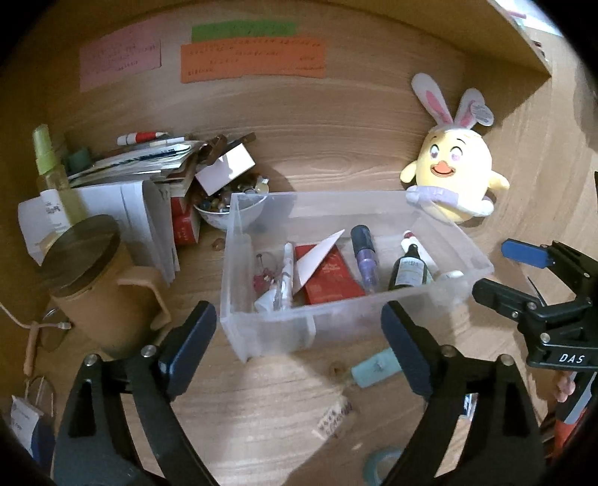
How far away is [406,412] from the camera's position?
14.1cm

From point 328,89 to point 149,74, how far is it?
0.274 metres

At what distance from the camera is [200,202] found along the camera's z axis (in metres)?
0.277

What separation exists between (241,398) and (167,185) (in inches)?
9.07

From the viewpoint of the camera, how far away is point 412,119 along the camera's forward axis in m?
0.358

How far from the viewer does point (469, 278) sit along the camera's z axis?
170 mm

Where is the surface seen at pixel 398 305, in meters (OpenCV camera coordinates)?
(0.050, 0.032, 0.104)

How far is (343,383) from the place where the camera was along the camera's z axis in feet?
0.554

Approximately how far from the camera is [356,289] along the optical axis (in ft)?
0.736

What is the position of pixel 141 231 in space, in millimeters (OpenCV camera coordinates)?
(-153, -10, 185)

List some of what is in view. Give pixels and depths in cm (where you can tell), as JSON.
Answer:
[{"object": "purple bottle", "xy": [364, 254], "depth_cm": 26.0}, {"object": "red packet", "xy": [329, 277], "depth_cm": 24.6}, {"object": "tan lidded mug", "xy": [97, 284]}, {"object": "clear plastic bin", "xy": [262, 325]}, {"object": "pale teal cap", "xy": [374, 368], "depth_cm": 16.7}, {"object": "small labelled packet", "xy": [335, 417], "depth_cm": 13.6}]

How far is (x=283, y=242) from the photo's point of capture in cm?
30.5

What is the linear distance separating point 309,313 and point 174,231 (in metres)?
0.211

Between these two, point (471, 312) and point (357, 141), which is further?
point (357, 141)

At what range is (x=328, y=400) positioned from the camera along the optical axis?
0.157 m

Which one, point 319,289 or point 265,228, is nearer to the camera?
point 319,289

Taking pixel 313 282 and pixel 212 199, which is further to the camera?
pixel 212 199

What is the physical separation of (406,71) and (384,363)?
1.457 feet
